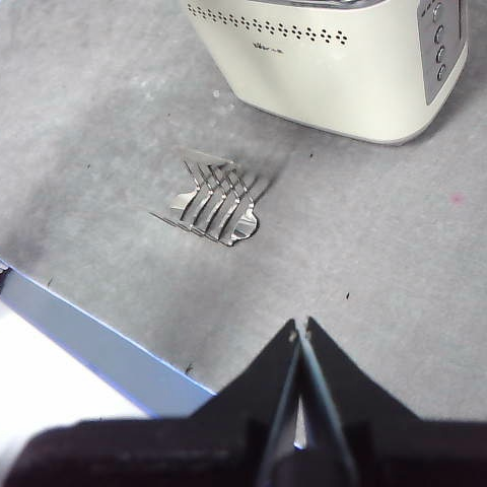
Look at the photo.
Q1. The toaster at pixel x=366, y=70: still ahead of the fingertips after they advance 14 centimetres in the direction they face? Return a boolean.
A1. true

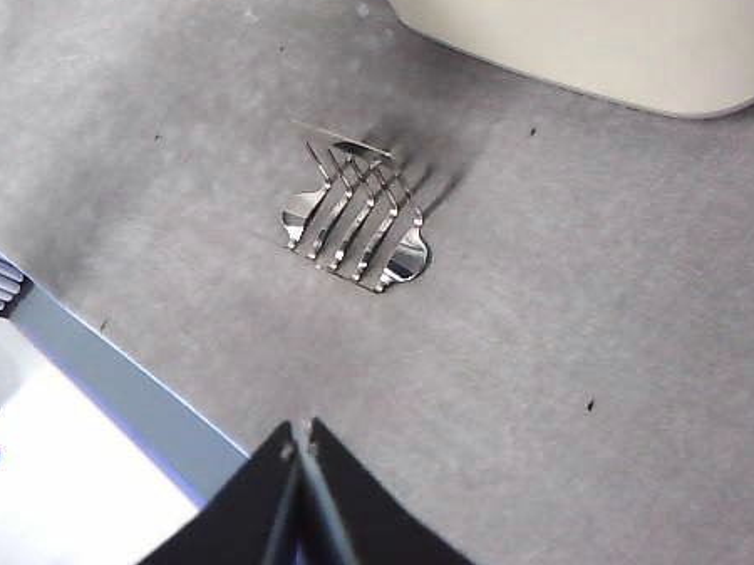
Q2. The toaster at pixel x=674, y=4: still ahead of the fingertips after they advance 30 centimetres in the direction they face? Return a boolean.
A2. false

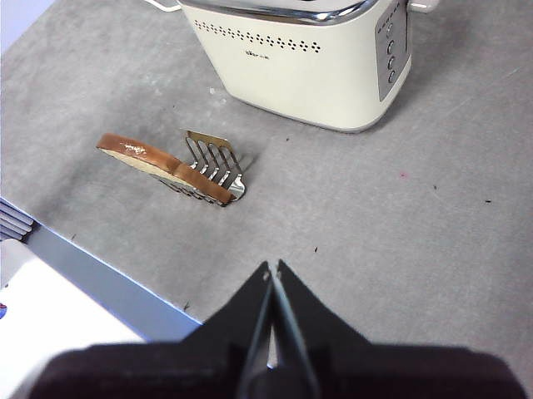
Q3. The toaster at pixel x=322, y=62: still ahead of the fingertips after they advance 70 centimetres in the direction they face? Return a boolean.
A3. false

